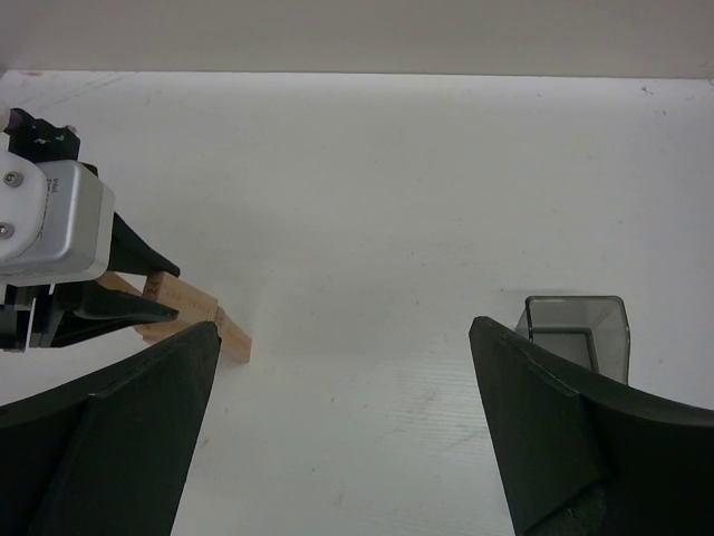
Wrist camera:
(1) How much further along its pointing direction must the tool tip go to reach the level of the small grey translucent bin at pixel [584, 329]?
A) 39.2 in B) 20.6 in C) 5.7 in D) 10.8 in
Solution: C) 5.7 in
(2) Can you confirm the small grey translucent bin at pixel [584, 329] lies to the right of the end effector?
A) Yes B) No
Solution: A) Yes
